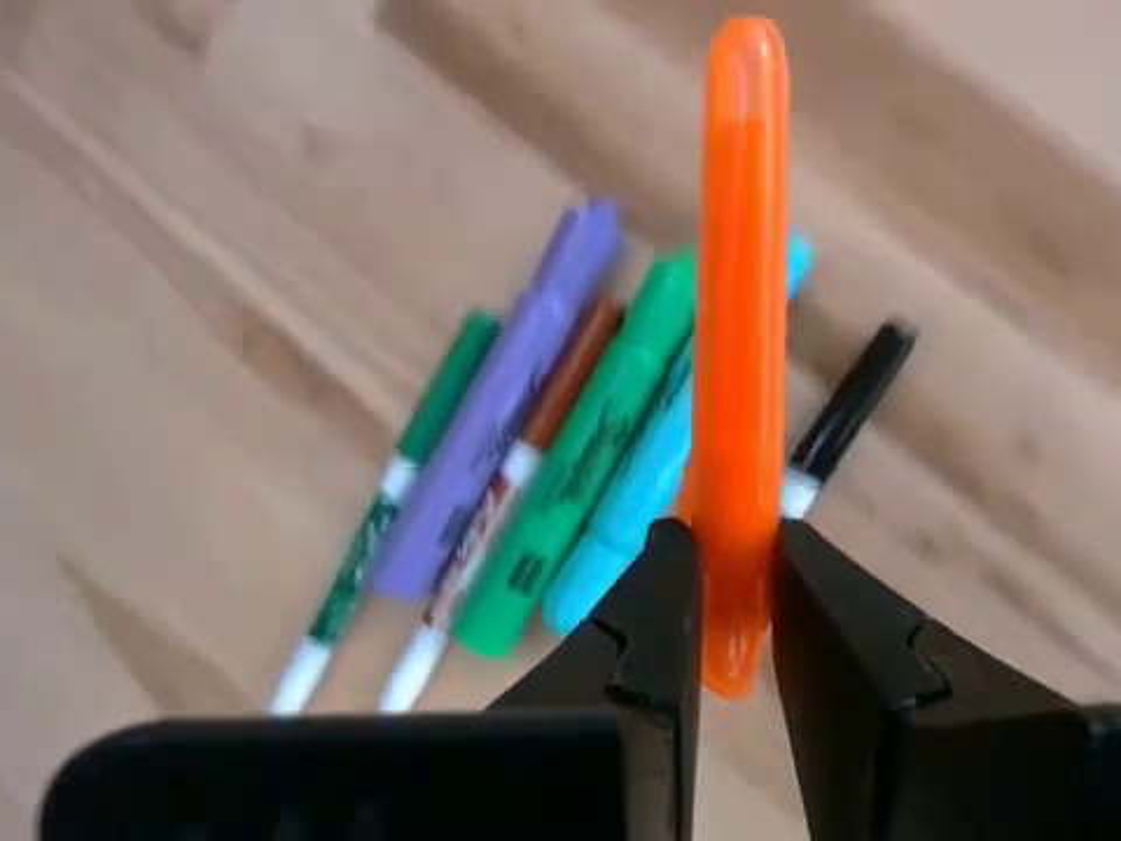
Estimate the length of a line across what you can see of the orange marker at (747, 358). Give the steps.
Real size ≈ 1.1 cm
Edges: (696, 355), (785, 361)
Size in the image = √((785 − 696)² + (361 − 355)²) = 89 px
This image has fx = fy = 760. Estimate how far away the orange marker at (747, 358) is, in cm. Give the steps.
Depth = focal length × real size / size in the image = 760 × 1.1 / 89 = 9.4 cm
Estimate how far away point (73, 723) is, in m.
0.241
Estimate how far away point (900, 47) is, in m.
0.200
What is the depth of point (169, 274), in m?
0.235
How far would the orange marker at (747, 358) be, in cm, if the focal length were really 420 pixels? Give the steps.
Depth = focal length × real size / size in the image = 420 × 1.1 / 89 = 5.2 cm
